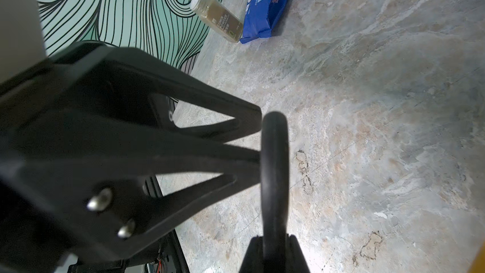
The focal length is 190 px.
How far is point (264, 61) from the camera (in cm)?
34.3
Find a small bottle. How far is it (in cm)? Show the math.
Location: (213, 13)
Edge pixels: (208, 26), (224, 7)
Size in the image = √((224 − 208)² + (26 − 7)²) = 25 px
Physical size ≈ 4.7 cm
Distance from the camera = focal length × physical size ÷ size in the image = 190 × 4.7 ÷ 25 = 35.7 cm
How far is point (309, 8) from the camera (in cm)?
30.0
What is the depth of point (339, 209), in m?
0.211
